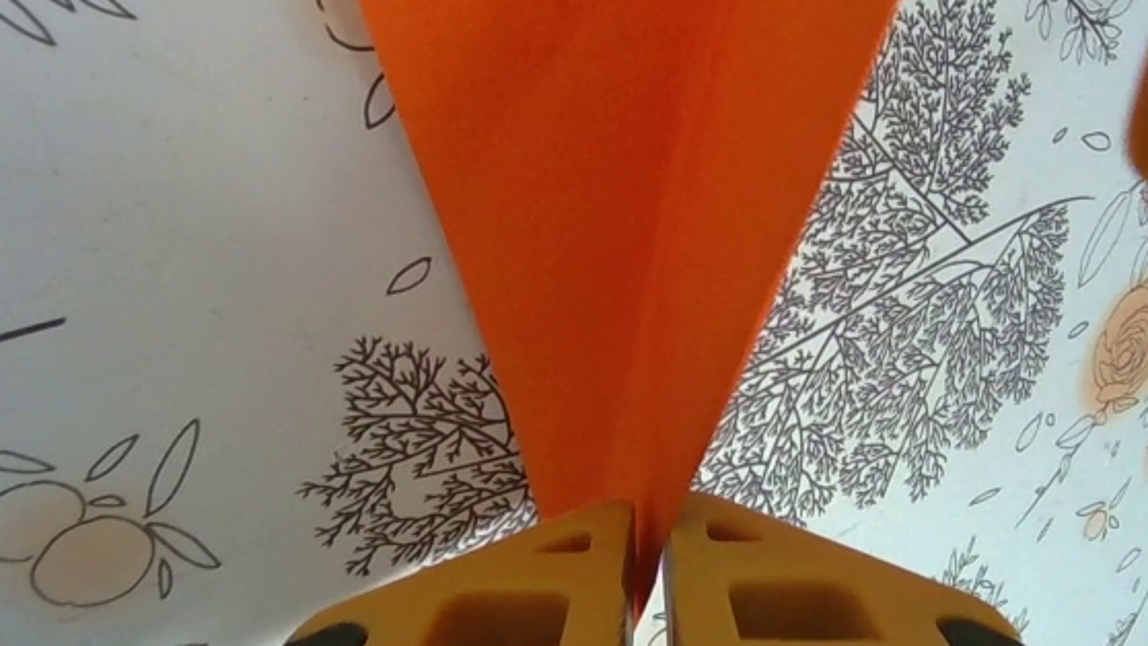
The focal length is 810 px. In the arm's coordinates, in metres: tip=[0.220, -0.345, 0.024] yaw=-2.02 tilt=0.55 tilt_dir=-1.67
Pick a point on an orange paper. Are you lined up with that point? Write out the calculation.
Orange paper: pixel (630, 66)
Going straight down, the gripper lands at: (606, 489)
Gap right in the image ≈ 0.005 m
Gap up in the image ≈ 0.052 m
Image right, in the arm's axes = (cos(yaw), sin(yaw)) = (cos(-2.02), sin(-2.02)) = (-0.434, -0.901)
Image up, in the arm's axes = (-sin(yaw), cos(yaw)) = (0.901, -0.434)
Move = gap right × image right + gap up × image up = 0.005 × (-0.434, -0.901) + 0.052 × (0.901, -0.434) = (0.045, -0.027) m
Goal = tip + move = (0.220, -0.345) + (0.045, -0.027) = (0.265, -0.372) m
Distance to move = √(0.045² + (-0.027)²) = 0.052 m
Lined up (within 0.02 m)? 0.052 ≥ 0.02, so no
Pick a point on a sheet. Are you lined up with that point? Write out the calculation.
Sheet: pixel (245, 422)
Going straight down, the gripper lands at: (606, 489)
Gap right in the image ≈ -0.040 m
Gap up in the image ≈ 0.018 m
Image right, in the arm's axes = (cos(yaw), sin(yaw)) = (cos(-2.02), sin(-2.02)) = (-0.434, -0.901)
Image up, in the arm's axes = (-sin(yaw), cos(yaw)) = (0.901, -0.434)
Move = gap right × image right + gap up × image up = -0.040 × (-0.434, -0.901) + 0.018 × (0.901, -0.434) = (0.034, 0.028) m
Goal = tip + move = (0.220, -0.345) + (0.034, 0.028) = (0.254, -0.317) m
Distance to move = √(0.034² + 0.028²) = 0.044 m
Lined up (within 0.02 m)? 0.044 ≥ 0.02, so no
